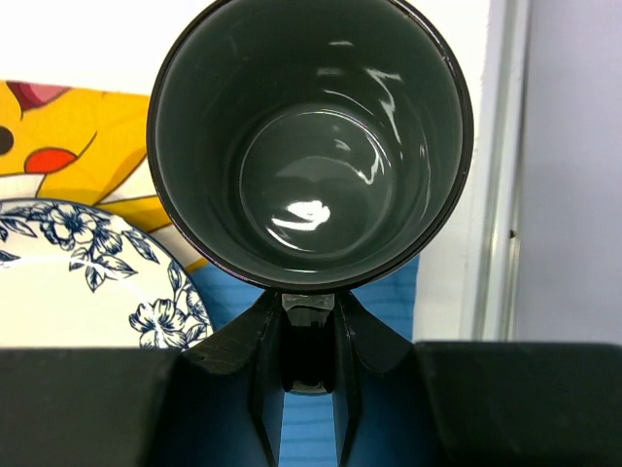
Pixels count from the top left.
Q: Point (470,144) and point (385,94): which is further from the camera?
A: Point (385,94).
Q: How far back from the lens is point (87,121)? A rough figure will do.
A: 0.24 metres.
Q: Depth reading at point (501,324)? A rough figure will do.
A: 0.28 metres.
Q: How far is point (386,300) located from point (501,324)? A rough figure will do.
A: 0.10 metres.
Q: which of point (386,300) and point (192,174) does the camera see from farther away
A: Point (386,300).
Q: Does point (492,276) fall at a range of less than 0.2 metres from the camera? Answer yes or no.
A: No.
